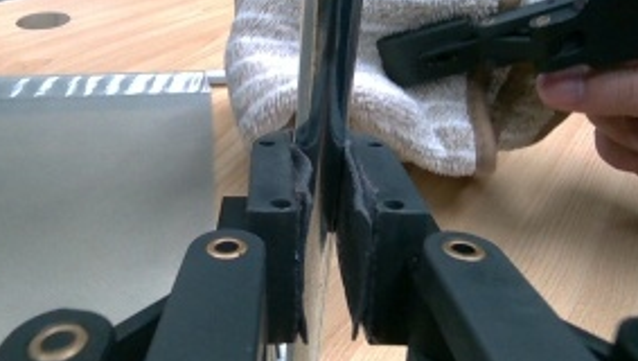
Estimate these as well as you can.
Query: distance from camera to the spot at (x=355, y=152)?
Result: Approx. 0.097 m
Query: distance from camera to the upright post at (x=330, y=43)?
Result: Approx. 0.086 m
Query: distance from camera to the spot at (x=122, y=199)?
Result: Approx. 0.254 m
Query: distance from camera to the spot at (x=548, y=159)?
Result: Approx. 0.323 m
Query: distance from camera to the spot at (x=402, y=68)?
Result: Approx. 0.216 m
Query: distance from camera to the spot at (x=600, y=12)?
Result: Approx. 0.181 m
